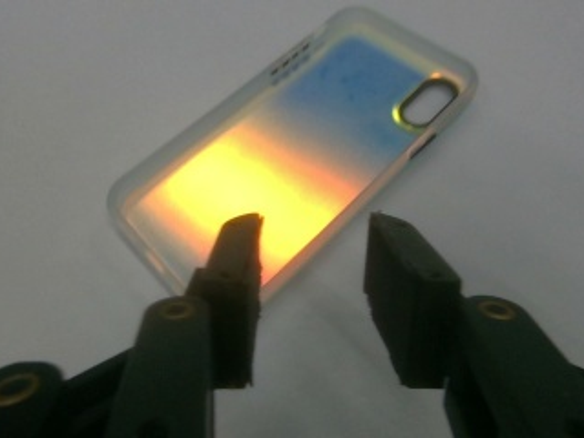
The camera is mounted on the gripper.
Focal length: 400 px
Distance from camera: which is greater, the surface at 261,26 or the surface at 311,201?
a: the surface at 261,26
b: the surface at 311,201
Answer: a
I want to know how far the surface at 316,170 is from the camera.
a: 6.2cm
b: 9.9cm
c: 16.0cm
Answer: c
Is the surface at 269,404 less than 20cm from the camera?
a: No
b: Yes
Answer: b
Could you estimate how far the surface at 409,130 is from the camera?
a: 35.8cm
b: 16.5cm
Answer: b
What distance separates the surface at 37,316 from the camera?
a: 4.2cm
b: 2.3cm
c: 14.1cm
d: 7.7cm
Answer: c
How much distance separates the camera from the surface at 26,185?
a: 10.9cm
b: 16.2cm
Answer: b
